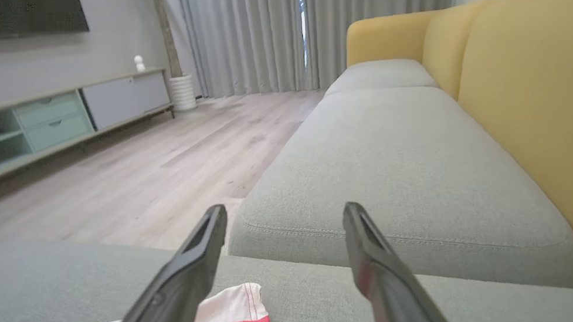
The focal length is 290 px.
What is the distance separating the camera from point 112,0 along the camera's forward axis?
2693 mm

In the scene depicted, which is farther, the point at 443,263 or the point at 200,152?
the point at 200,152

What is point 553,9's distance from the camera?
61.4 centimetres

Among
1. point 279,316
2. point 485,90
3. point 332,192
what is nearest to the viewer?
point 279,316

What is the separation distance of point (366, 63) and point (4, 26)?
2.526 meters

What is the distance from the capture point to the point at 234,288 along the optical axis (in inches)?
10.72

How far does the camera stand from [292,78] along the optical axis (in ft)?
11.774

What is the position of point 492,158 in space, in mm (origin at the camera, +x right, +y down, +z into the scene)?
(422, -6, 598)

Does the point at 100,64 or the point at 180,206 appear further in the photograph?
the point at 100,64

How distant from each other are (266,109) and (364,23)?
1.112 m

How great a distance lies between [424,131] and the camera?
2.517 ft

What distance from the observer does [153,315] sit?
0.063m

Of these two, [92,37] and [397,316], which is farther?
[92,37]

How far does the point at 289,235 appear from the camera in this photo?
1.569 ft

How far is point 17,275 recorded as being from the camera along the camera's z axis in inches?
14.89

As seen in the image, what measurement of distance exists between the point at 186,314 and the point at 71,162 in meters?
2.571

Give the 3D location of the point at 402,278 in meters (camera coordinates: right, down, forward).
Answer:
(0.029, 0.030, 0.071)

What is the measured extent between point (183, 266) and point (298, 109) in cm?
268.4

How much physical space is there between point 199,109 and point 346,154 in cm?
287.9

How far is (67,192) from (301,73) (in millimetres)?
2697

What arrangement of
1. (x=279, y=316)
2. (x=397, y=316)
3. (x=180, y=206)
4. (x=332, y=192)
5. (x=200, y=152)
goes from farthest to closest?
(x=200, y=152) → (x=180, y=206) → (x=332, y=192) → (x=279, y=316) → (x=397, y=316)

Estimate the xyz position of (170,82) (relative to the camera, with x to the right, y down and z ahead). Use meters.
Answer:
(-1.209, -0.813, 3.074)

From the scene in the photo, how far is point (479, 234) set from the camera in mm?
408
